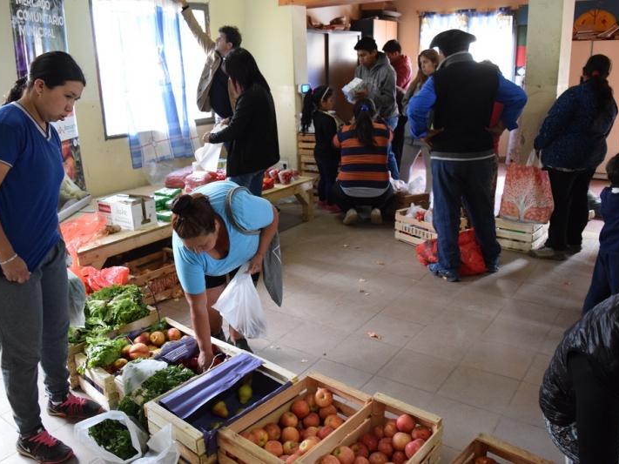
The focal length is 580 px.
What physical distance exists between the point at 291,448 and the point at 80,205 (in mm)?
3424

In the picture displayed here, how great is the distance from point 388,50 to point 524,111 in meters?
2.23

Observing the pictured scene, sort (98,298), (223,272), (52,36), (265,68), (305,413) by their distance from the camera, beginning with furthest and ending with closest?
(265,68)
(52,36)
(98,298)
(223,272)
(305,413)

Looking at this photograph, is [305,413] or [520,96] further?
[520,96]

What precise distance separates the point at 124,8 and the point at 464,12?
562cm

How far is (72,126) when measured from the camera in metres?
4.72

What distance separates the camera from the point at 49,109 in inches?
79.9

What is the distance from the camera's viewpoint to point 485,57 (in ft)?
29.7

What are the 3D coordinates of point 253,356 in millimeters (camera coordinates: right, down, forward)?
(-236, 526, 2436)

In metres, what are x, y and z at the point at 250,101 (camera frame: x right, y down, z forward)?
(-0.38, -0.84, 3.73)

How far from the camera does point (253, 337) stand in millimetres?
2799

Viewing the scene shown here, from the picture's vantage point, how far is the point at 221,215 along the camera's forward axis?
2.39 meters

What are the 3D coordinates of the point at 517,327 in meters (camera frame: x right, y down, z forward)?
(1.23, 0.57, 3.45)

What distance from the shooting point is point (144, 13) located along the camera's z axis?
530 cm

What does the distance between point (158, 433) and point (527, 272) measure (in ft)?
10.4

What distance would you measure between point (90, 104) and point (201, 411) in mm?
3683

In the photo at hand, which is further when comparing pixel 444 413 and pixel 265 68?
pixel 265 68

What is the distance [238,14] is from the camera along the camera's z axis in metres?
6.44

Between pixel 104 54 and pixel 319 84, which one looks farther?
pixel 319 84

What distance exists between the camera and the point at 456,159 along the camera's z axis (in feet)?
13.1

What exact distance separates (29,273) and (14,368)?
0.39 m

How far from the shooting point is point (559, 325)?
11.4 feet

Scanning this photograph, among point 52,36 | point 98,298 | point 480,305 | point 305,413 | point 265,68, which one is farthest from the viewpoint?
point 265,68
